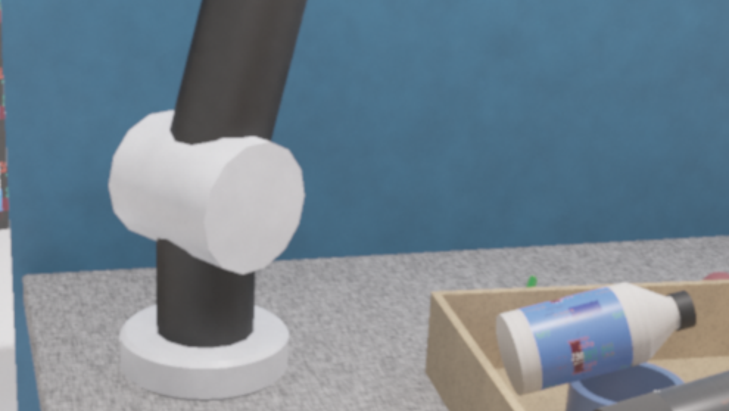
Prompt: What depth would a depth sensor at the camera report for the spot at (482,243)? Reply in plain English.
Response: Measured from the camera, the spot at (482,243) is 1478 mm away.

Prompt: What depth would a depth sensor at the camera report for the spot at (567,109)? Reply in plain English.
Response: Measured from the camera, the spot at (567,109) is 1455 mm away.

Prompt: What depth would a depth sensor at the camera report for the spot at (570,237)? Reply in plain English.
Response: Measured from the camera, the spot at (570,237) is 1507 mm away.

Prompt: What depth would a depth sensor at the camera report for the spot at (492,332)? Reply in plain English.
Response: Measured from the camera, the spot at (492,332) is 1175 mm away.

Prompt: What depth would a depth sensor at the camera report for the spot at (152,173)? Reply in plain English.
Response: Measured from the camera, the spot at (152,173) is 1086 mm away.

